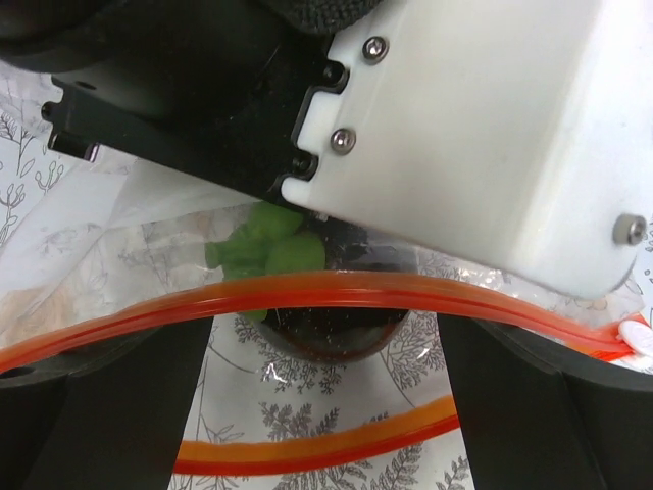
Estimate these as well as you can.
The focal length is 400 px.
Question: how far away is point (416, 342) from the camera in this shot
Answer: Around 6.9 in.

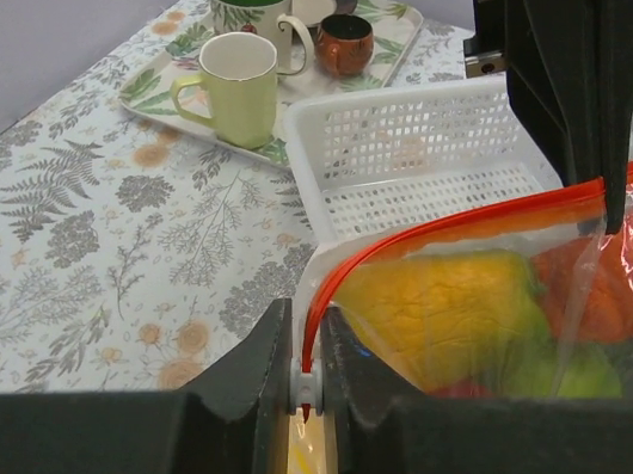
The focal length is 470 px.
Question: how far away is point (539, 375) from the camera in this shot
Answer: Around 7.2 in.

